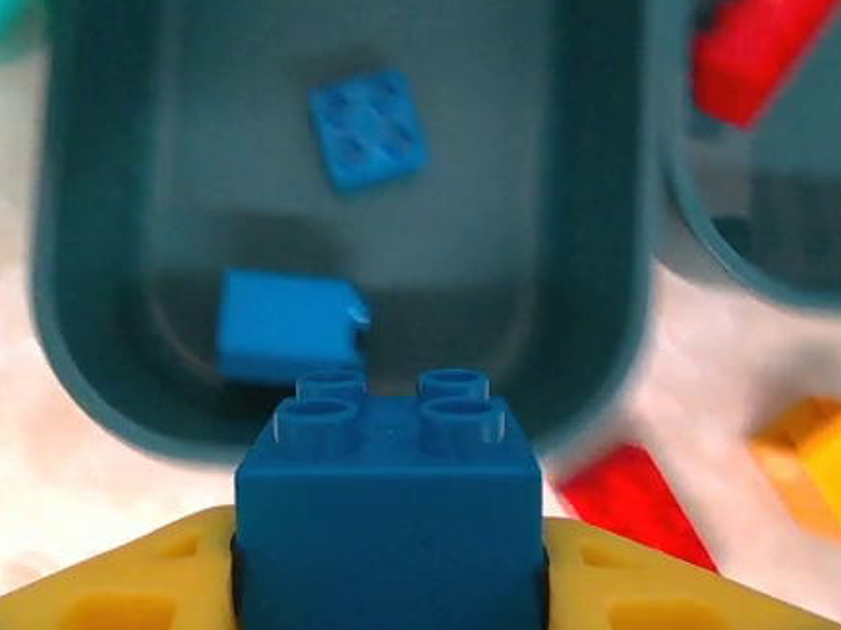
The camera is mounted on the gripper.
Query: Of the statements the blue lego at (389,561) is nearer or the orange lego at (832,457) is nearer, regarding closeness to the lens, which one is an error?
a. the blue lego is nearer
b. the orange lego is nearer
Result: b. the orange lego is nearer
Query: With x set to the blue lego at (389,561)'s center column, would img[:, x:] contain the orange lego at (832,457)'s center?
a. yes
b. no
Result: a. yes
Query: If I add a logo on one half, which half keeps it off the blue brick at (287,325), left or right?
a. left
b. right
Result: b. right
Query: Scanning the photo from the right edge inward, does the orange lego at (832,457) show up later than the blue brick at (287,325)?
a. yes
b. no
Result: b. no
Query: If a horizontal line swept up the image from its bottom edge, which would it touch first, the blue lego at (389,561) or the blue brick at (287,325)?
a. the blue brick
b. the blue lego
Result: b. the blue lego
